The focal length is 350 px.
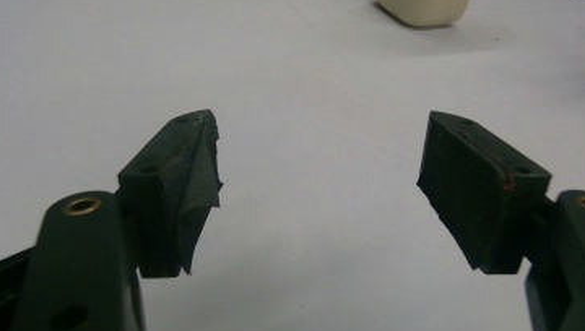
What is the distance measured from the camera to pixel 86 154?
173 mm

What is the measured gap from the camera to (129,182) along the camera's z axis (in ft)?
0.24

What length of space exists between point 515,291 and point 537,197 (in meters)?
0.11

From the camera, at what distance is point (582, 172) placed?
0.23 metres

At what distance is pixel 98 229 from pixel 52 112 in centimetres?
16.1

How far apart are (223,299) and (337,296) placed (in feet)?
0.15

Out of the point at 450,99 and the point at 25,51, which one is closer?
the point at 25,51

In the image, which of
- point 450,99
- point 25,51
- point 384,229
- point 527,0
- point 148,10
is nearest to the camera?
point 384,229

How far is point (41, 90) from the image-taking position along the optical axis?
0.660 feet

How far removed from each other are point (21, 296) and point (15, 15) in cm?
28.5

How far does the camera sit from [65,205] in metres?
0.07

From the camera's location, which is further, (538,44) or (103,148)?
(538,44)

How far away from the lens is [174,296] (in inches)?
5.28

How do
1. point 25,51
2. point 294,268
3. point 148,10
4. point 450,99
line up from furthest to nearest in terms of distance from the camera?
point 148,10 → point 450,99 → point 25,51 → point 294,268

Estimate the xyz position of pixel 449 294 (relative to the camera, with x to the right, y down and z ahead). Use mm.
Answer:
(68, 56, 152)

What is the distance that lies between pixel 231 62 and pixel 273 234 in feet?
0.48

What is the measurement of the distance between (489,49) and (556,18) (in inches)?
8.12

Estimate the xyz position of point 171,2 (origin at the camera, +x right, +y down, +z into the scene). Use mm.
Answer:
(-107, -144, 309)

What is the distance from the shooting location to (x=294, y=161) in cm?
19.4

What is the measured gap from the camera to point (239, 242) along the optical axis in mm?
154

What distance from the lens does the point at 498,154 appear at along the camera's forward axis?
8.1cm

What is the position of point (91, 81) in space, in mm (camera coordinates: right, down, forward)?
(-121, -51, 214)

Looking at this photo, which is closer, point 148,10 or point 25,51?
point 25,51
